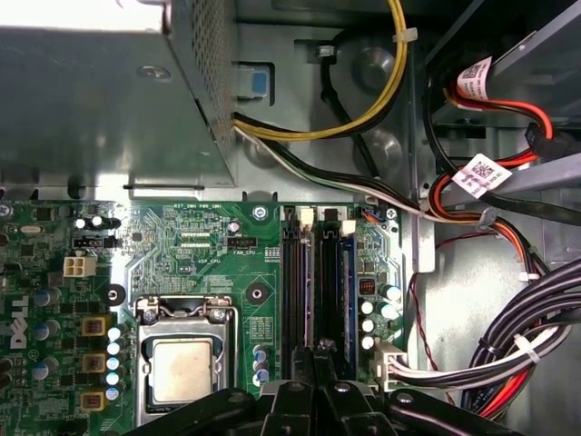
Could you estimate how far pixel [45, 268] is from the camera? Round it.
It's roughly 0.19 m from the lens.

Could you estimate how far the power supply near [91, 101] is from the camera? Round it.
It's roughly 0.08 m from the lens.

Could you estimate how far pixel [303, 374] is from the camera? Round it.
It's roughly 0.12 m from the lens.

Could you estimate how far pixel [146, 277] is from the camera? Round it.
It's roughly 0.19 m from the lens.

